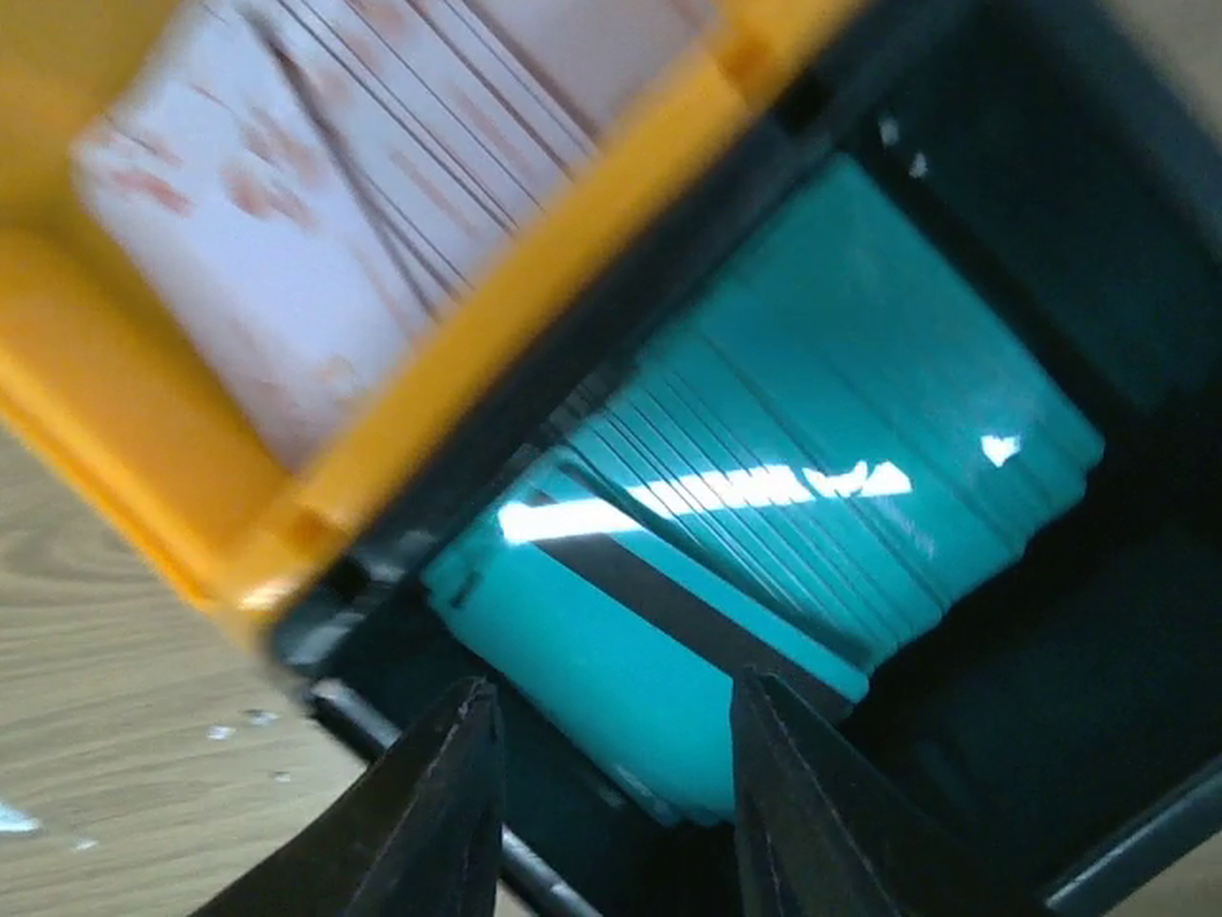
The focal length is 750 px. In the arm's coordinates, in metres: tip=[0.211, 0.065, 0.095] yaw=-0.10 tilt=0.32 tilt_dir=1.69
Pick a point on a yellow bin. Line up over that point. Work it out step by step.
Yellow bin: at (107, 392)
Going straight down, the gripper lands at: (641, 557)
Error right in the picture ≈ -0.108 m
Error up in the picture ≈ 0.039 m
Picture right, in the arm's axes = (cos(yaw), sin(yaw)) = (cos(-0.10), sin(-0.10)) = (0.995, -0.100)
Picture up, in the arm's axes = (-sin(yaw), cos(yaw)) = (0.100, 0.995)
Move = error right · picture right + error up · picture up = -0.108 · (0.995, -0.100) + 0.039 · (0.100, 0.995) = (-0.104, 0.050) m
New position = tip + move = (0.211, 0.065) + (-0.104, 0.050) = (0.107, 0.115) m
Distance to move = √((-0.104)² + 0.050²) = 0.115 m
Already lined up (within 0.02 m)? 0.115 ≥ 0.02, so no
